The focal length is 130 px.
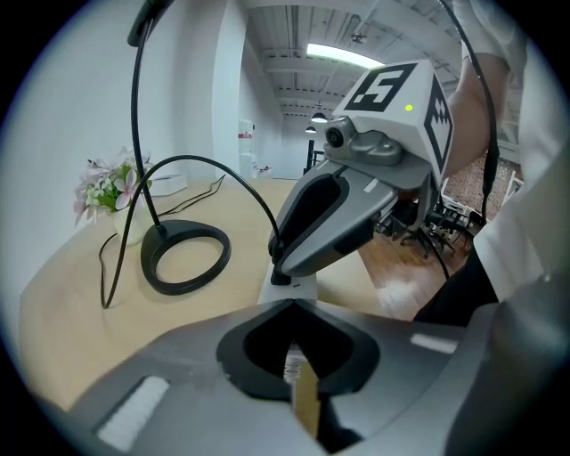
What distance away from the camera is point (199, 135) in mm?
782

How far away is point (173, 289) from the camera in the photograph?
0.132 meters

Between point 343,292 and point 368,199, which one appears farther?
point 343,292

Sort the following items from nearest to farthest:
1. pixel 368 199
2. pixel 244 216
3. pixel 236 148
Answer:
1. pixel 368 199
2. pixel 244 216
3. pixel 236 148

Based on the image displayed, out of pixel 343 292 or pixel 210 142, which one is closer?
pixel 343 292

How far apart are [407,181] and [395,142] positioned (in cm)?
3.6

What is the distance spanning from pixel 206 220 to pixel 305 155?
14.645ft

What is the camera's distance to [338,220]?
102 millimetres

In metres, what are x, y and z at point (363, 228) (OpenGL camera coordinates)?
(0.061, 0.002, -0.097)

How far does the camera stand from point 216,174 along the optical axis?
0.952 m

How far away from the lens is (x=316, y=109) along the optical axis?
10.527 feet

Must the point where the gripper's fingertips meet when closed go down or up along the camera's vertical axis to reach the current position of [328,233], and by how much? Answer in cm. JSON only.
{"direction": "up", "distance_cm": 5.1}

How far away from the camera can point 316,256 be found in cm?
10.5

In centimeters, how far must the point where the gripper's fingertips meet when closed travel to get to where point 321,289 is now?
6.6

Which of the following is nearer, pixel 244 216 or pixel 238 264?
pixel 238 264

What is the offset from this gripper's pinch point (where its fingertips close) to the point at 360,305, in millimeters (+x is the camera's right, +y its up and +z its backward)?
(84, -39, -32)

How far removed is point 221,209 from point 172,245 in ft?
0.549

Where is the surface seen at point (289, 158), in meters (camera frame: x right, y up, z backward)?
(0.128, 2.307, -4.034)

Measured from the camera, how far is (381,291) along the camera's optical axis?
38.99 inches

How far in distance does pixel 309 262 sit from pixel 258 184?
0.562 metres

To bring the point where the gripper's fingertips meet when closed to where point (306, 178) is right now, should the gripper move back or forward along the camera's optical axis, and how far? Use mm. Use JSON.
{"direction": "forward", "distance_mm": 26}

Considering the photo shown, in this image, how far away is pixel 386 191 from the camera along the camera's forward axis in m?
0.088

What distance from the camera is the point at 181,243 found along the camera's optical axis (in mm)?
217

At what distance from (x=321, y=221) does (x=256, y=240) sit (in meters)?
0.163

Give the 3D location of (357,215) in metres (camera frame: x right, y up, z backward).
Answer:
(0.055, 0.011, -0.096)

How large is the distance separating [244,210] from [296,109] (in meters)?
4.632

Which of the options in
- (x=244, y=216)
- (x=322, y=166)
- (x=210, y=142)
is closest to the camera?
(x=322, y=166)
